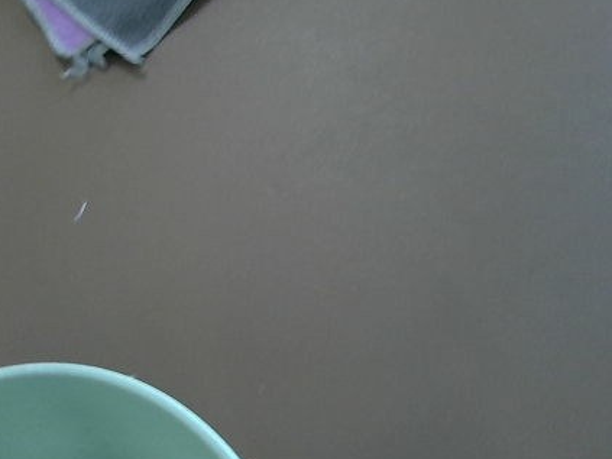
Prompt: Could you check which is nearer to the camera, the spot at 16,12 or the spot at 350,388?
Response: The spot at 350,388.

